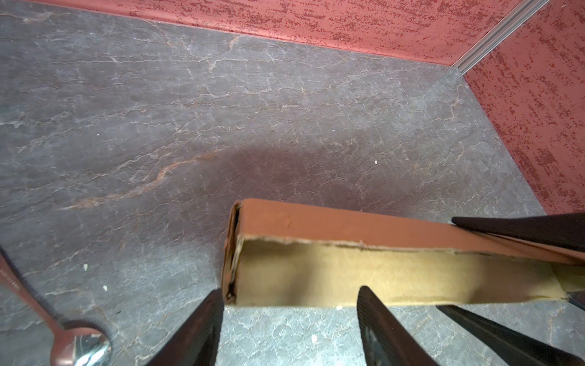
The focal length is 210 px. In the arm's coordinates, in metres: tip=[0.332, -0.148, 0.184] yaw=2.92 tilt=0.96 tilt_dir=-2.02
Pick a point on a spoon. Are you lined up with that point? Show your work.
Spoon: pixel (79, 345)
Going straight down, the gripper lands at: (278, 296)
Offset right in the image ≈ -0.148 m
Offset up in the image ≈ -0.039 m
Image right, in the arm's axes = (cos(yaw), sin(yaw)) = (cos(2.92), sin(2.92)) = (-0.976, 0.220)
Image up, in the arm's axes = (-sin(yaw), cos(yaw)) = (-0.220, -0.976)
Move = offset right × image right + offset up × image up = -0.148 × (-0.976, 0.220) + (-0.039) × (-0.220, -0.976) = (0.153, 0.006) m
Target = tip + move = (0.332, -0.148) + (0.153, 0.006) = (0.485, -0.142) m
Distance to move = √(0.153² + 0.006²) = 0.153 m
Lined up (within 0.02 m)? 0.153 ≥ 0.02, so no
